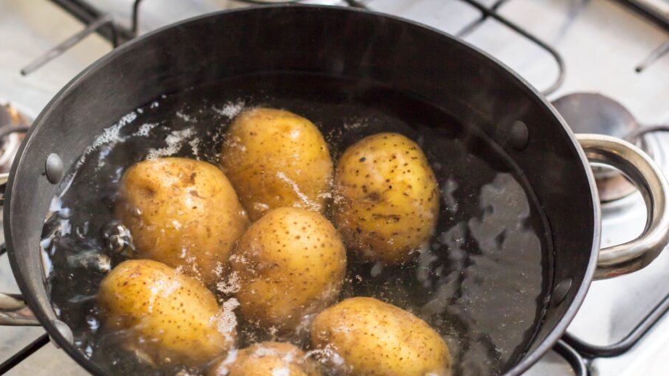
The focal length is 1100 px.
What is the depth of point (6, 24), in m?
0.72
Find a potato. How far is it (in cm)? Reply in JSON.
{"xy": [385, 348], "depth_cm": 50.1}
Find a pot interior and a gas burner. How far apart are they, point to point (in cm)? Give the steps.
Pot interior: pixel (318, 88), depth ≈ 60.9 cm
Gas burner: pixel (603, 124), depth ≈ 63.3 cm
Gap in the image plane ≈ 16.6 cm
Depth gap = 63.3 - 60.9 = 2.4 cm
Distance = √(gap in the image plane² + depth gap²) = √(16.6² + 2.4²) = 16.8 cm
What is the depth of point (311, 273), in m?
0.52
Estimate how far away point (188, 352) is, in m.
0.51
